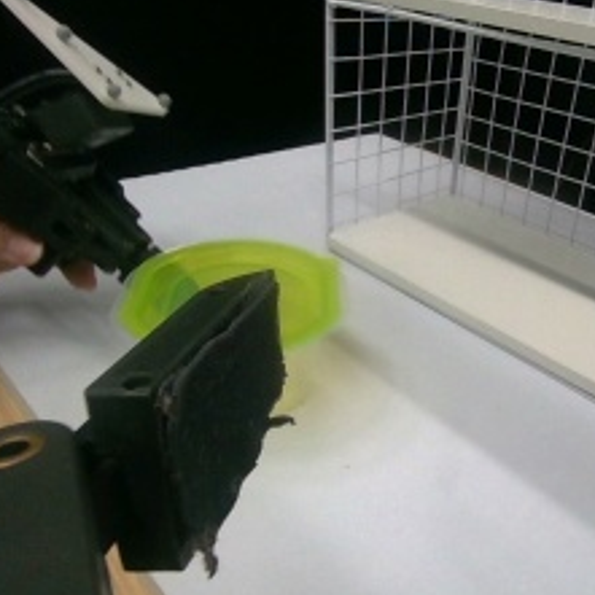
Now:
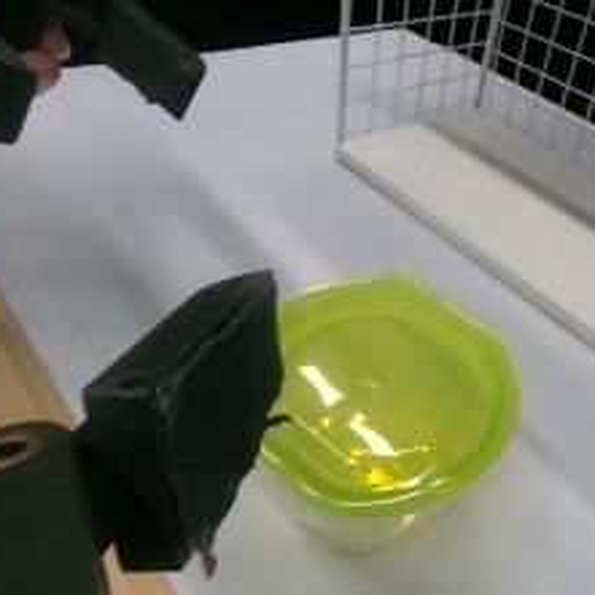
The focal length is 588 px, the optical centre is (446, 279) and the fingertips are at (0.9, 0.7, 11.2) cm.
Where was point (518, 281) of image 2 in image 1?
[507, 339]
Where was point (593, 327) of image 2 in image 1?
[584, 373]
